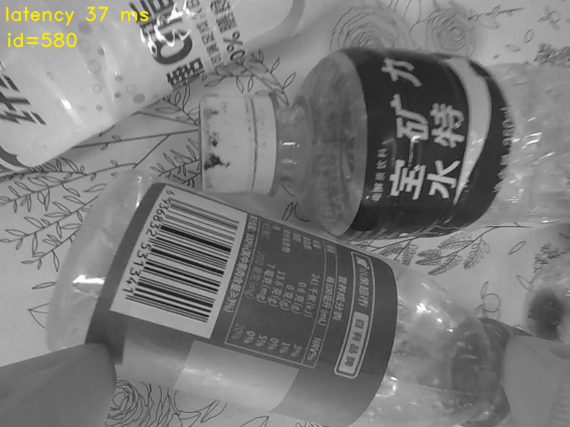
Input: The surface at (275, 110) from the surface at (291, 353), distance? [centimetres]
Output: approx. 6.7 centimetres
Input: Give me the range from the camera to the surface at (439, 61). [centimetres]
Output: approx. 11.4 centimetres
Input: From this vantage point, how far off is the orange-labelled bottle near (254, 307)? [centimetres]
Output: approx. 9.5 centimetres
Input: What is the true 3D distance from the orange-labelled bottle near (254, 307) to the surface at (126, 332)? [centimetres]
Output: approx. 2.9 centimetres
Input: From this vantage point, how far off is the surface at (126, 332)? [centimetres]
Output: approx. 8.8 centimetres
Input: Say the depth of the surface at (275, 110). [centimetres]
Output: approx. 11.4 centimetres
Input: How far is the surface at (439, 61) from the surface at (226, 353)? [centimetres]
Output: approx. 10.0 centimetres
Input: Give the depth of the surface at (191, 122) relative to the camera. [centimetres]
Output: approx. 15.4 centimetres
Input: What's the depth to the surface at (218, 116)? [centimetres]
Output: approx. 11.2 centimetres
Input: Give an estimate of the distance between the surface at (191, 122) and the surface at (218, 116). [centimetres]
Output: approx. 4.7 centimetres
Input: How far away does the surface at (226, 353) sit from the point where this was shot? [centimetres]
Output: approx. 9.3 centimetres
